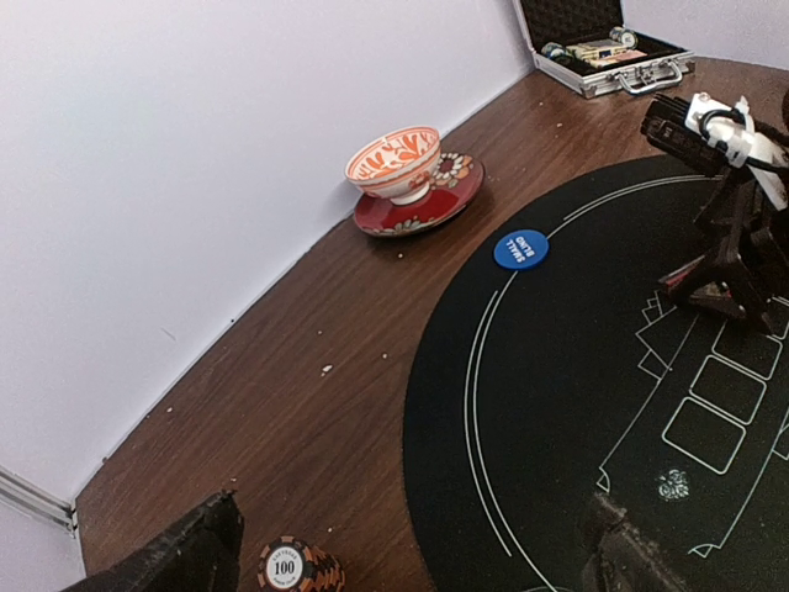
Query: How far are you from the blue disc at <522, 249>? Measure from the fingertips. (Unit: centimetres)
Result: I'd put it at 29.1 centimetres.
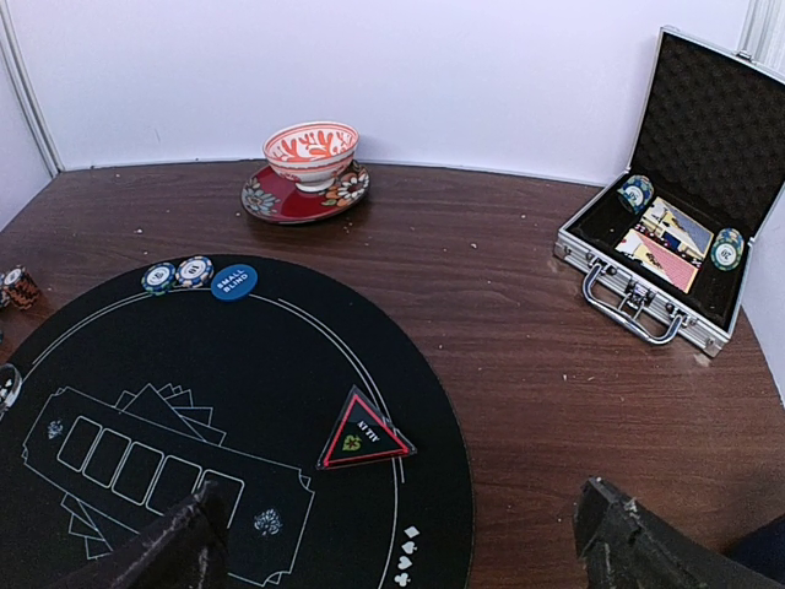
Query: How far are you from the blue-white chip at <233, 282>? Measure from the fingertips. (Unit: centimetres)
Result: I'd put it at 34.0 centimetres.
